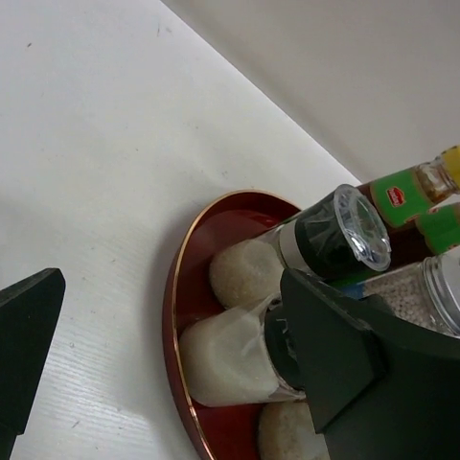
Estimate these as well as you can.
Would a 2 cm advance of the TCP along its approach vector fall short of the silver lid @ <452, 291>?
yes

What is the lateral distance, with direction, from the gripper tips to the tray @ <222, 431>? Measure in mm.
right: 34 mm

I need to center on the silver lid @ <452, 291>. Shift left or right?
right

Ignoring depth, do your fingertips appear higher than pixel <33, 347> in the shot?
yes

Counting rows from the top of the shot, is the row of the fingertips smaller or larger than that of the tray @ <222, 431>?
smaller

